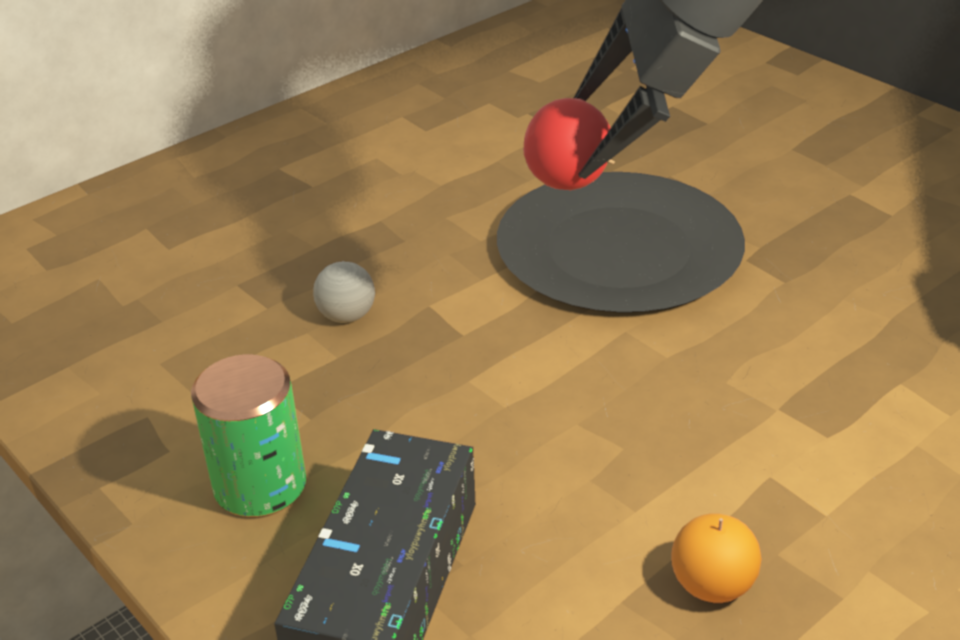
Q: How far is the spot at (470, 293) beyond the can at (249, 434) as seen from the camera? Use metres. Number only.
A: 0.279
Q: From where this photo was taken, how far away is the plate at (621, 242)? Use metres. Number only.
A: 1.241
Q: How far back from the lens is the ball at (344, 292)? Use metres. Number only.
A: 1.119
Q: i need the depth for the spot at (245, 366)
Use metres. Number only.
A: 0.939
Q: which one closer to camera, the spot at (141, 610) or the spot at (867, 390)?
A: spot at (141, 610)
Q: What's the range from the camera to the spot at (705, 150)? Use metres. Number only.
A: 1.385
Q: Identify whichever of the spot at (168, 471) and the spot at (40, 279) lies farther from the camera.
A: spot at (40, 279)
